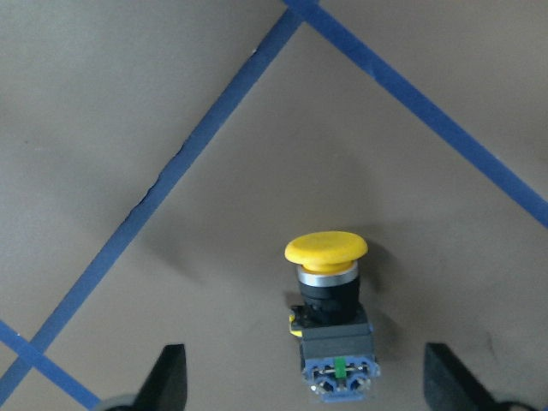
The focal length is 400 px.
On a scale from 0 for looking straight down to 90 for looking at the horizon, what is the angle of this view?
~8 deg
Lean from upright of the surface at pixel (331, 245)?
~12 deg
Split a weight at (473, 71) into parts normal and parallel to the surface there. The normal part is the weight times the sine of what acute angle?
~90 deg
